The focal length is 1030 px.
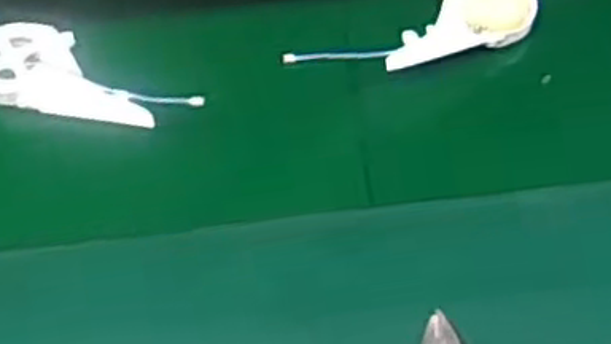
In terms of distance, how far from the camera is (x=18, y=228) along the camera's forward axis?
0.580m

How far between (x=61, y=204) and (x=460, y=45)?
0.243m

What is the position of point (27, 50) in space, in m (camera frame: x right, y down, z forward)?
(-0.134, -0.059, 0.510)

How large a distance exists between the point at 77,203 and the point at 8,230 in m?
0.039

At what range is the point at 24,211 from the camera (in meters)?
0.581

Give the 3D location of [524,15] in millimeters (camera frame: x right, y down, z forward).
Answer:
(109, -78, 506)

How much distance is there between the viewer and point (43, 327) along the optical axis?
1.526 feet

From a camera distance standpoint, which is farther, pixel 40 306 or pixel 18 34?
pixel 18 34

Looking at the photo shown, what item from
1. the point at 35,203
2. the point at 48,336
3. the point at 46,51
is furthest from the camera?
the point at 35,203

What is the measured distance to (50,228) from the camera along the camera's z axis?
1.912 ft

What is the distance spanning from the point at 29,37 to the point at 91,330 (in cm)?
15.0

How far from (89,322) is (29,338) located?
0.026 m

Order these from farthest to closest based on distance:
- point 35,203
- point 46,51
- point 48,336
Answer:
1. point 35,203
2. point 46,51
3. point 48,336

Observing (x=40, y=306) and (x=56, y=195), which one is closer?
(x=40, y=306)

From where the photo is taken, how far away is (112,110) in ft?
1.644

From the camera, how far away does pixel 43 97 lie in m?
0.501

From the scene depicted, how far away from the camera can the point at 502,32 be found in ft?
1.660

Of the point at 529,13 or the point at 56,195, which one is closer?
the point at 529,13

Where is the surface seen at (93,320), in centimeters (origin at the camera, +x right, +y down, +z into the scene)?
(-9.4, 6.6, 46.6)

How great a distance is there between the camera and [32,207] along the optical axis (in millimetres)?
582

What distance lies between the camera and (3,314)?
467mm

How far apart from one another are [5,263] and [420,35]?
22.0 centimetres
